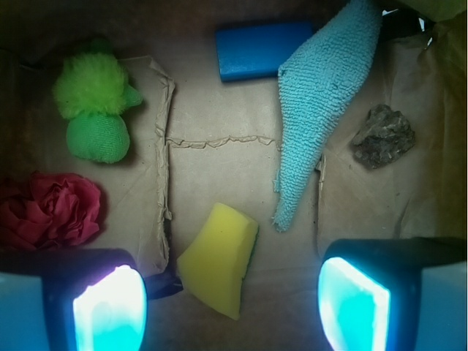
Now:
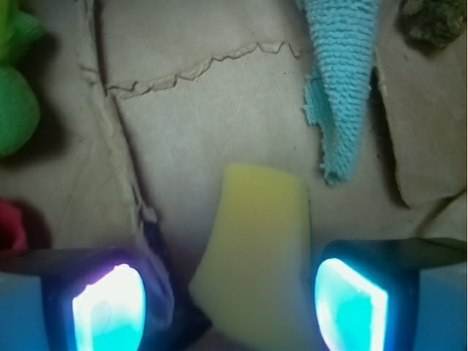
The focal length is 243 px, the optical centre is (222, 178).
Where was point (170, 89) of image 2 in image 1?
[200, 149]
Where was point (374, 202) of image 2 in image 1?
[302, 249]
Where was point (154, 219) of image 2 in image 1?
[170, 218]
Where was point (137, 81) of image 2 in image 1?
[184, 140]
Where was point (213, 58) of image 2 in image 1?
[229, 138]
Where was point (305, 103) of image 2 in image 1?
[275, 178]
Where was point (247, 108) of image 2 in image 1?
[240, 172]
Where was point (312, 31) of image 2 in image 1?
[281, 145]
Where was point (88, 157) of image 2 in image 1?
[145, 173]
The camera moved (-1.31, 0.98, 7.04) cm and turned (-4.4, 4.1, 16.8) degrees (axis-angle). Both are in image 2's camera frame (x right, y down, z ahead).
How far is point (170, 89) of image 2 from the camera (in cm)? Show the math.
In image 1: (200, 149)
Lens distortion: small
Without the rotation = (200, 149) rotated by (4.4, -4.1, -16.8) degrees = (172, 140)
Parallax in y = 140 - 89 = 51 px
Pixels from centre = 140 - 178 = -38 px
Depth = (focal length * move down - pixels from centre * move ahead) / parallax = (243 * 0.98 - (-38) * 7.04) / 51 = (238.14 - (-267.52)) / 51 = 505.66 / 51 = 9.9 cm
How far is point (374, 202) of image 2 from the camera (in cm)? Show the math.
In image 1: (302, 249)
Lens distortion: too large to triangulate
Depth by eye ≈ 10.5 cm
